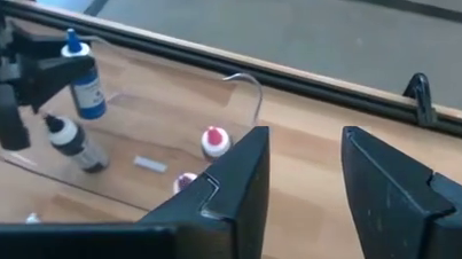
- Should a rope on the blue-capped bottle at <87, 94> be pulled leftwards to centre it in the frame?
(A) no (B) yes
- A
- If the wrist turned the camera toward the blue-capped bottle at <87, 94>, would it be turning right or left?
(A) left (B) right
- A
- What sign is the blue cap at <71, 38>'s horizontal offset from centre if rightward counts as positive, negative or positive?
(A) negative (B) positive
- A
